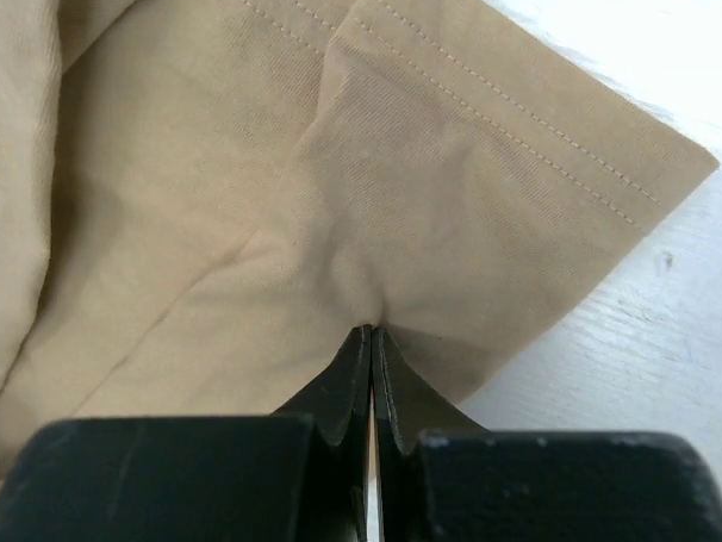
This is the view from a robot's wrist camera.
The range from the camera to the spot at pixel (x=623, y=278) is 12.7 cm.
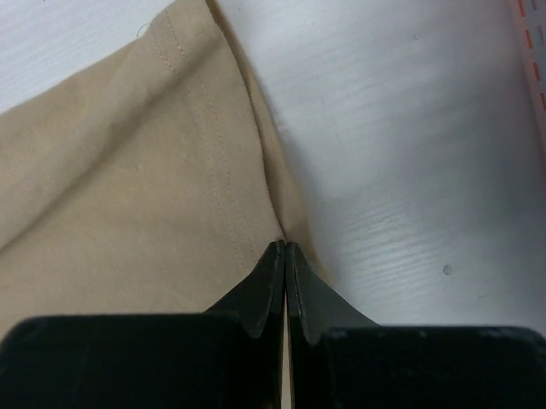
The range from the camera to the spot at pixel (x=147, y=50) is 14.6 cm.
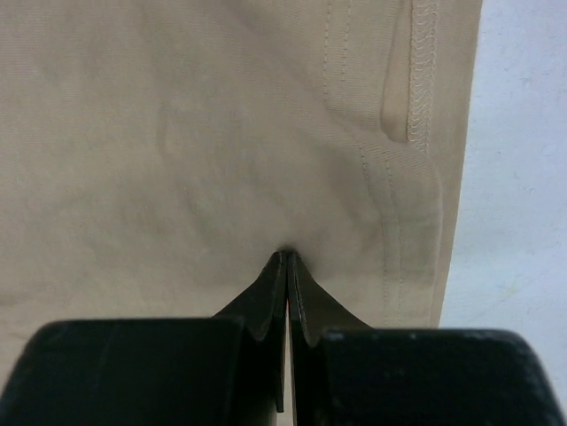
The range from the camera to the spot at pixel (x=465, y=145) is 12.8 cm.
